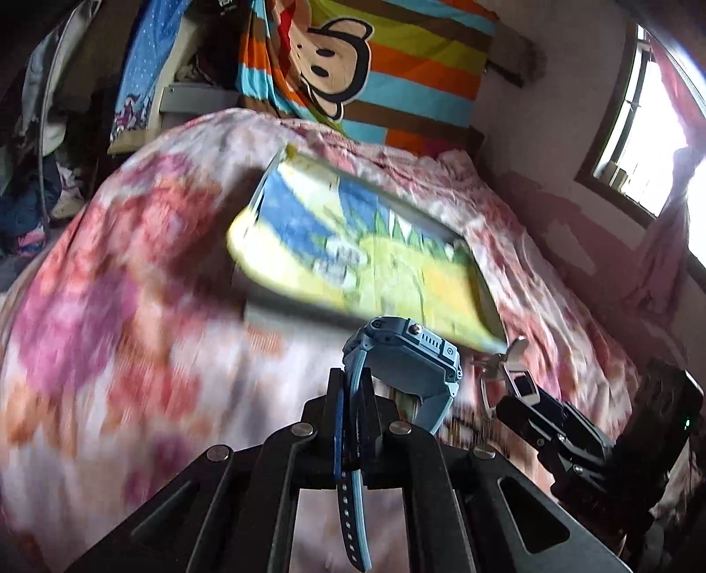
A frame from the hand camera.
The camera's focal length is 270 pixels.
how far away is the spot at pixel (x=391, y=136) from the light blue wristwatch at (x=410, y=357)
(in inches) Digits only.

65.2

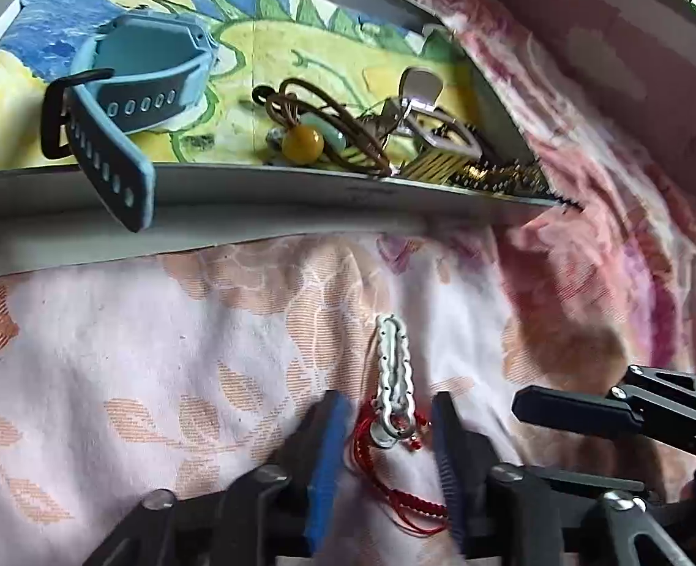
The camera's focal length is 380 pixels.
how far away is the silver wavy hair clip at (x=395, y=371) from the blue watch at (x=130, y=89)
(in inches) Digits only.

5.3

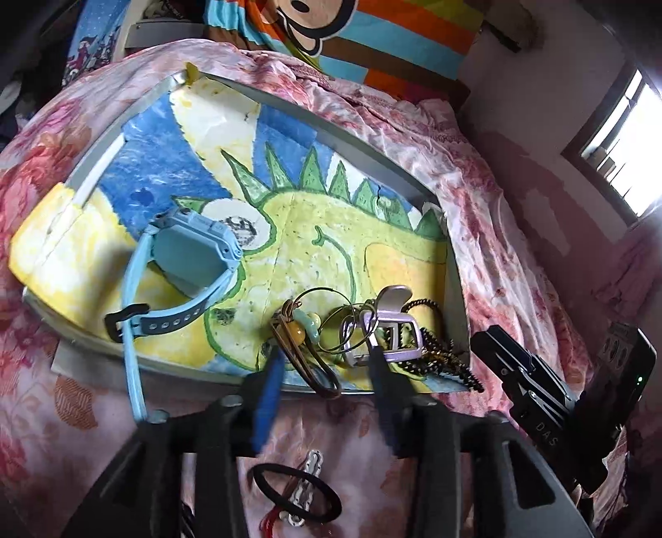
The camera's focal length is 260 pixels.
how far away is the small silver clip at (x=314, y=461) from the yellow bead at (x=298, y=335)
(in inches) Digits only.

3.4

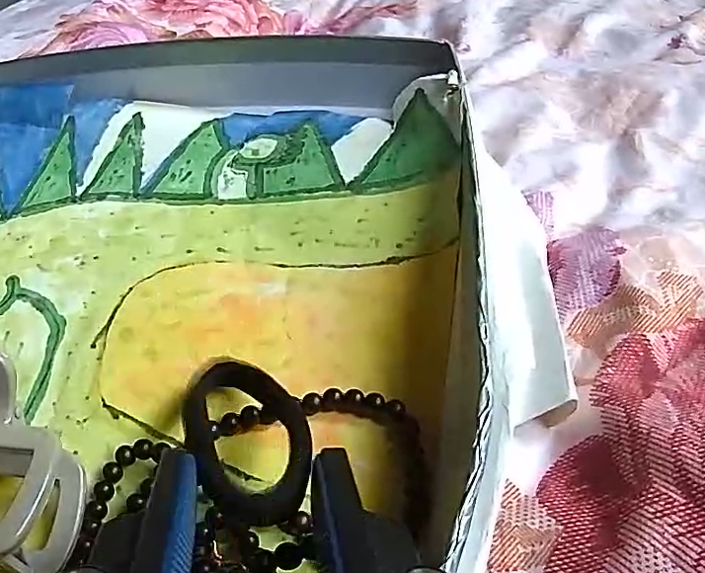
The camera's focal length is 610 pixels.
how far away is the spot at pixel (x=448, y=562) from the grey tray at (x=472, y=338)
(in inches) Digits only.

2.3

